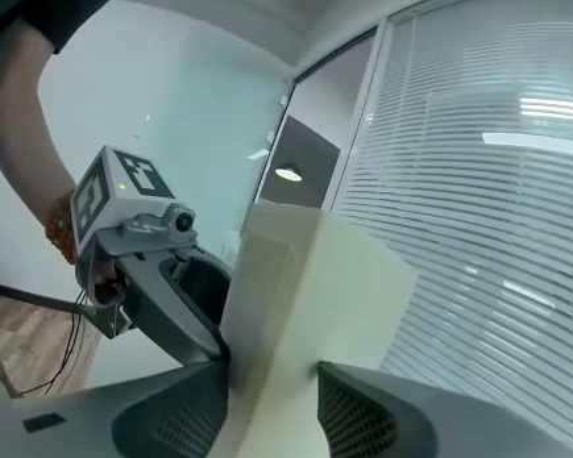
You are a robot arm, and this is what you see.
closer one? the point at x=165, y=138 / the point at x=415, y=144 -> Out of the point at x=165, y=138 and the point at x=415, y=144, closest to the camera is the point at x=415, y=144.
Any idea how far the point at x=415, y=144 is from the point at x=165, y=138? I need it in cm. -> The point at x=415, y=144 and the point at x=165, y=138 sit about 145.4 centimetres from each other.
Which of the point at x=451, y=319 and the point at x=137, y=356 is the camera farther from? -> Given the point at x=451, y=319 and the point at x=137, y=356, the farther one from the lens is the point at x=451, y=319.
